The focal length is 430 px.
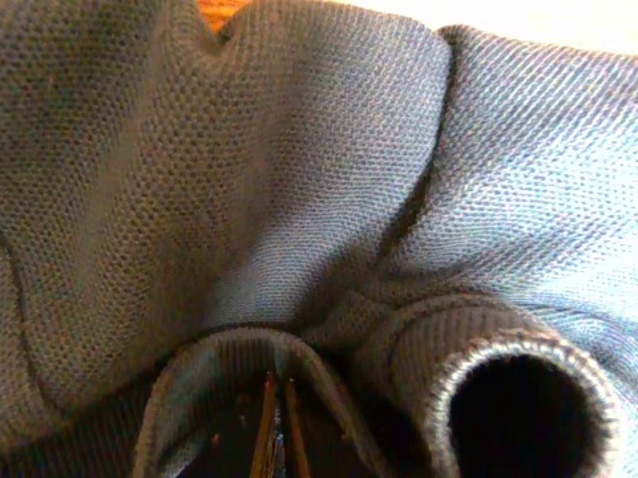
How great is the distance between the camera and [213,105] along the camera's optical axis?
7.2 cm

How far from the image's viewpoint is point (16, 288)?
0.076 m

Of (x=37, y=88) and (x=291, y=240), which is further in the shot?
(x=291, y=240)

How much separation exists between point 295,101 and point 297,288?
0.038 m

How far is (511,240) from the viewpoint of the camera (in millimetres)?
89

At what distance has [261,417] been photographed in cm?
7.2

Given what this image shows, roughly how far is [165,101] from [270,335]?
0.162 ft

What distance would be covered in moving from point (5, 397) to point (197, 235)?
49 mm

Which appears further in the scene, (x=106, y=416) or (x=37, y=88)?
(x=106, y=416)

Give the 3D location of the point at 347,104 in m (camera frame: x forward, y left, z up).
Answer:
(0.078, -0.005, 0.024)

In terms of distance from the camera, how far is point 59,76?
6.7 centimetres

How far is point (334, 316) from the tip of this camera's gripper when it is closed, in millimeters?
21

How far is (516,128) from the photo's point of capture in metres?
0.082

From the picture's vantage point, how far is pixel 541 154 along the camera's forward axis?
8.3 cm

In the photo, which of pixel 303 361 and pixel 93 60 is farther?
pixel 303 361

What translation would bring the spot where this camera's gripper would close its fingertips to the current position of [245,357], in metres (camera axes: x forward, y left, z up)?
(-0.006, 0.006, 0.009)

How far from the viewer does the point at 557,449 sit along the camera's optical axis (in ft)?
0.291

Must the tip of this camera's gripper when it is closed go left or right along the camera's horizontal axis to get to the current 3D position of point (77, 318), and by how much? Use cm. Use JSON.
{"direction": "left", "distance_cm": 3.7}

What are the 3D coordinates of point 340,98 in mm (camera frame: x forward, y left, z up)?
(78, -4, 25)

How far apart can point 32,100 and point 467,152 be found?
0.249 feet

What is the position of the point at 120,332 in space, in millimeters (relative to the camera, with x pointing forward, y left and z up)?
(81, 39, -18)

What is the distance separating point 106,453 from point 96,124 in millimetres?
67

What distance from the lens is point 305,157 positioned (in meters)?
0.080
